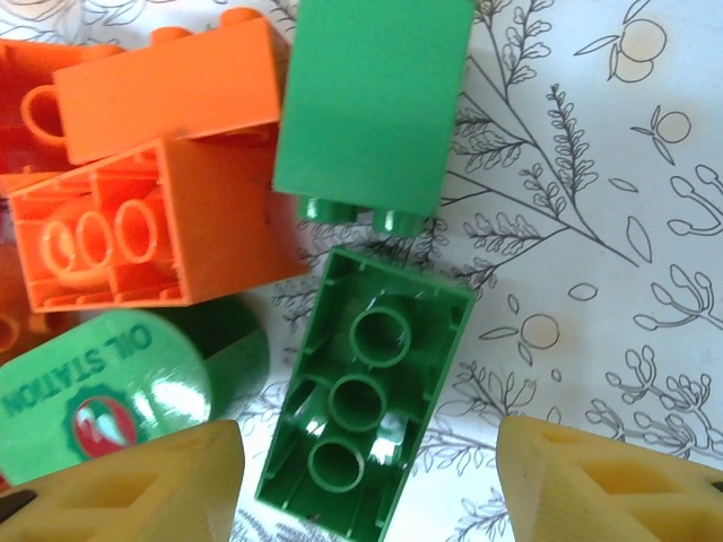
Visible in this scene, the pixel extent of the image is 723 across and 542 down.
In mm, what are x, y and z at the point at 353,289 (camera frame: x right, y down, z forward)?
(-3, 5, 109)

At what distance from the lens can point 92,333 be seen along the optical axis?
96 mm

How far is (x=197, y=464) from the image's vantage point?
0.234 feet

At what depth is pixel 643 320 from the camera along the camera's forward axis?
10.4 cm

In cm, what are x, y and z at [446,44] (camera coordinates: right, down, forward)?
(1.4, -3.9, 7.5)

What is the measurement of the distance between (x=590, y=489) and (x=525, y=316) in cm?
5.2

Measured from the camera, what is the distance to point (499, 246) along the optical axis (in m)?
0.108

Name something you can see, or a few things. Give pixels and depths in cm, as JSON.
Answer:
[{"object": "upside-down green brick", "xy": [362, 407], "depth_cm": 10.2}]

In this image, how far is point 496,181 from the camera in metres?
0.106

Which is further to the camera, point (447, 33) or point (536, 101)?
point (536, 101)

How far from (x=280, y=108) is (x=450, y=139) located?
32 millimetres

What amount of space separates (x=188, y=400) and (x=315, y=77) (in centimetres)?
7.1

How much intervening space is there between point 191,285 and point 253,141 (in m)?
0.037

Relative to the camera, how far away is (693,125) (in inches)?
3.82

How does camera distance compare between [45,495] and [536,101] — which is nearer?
[45,495]

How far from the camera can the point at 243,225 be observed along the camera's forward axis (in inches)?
3.86

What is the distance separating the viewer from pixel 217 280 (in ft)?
0.294
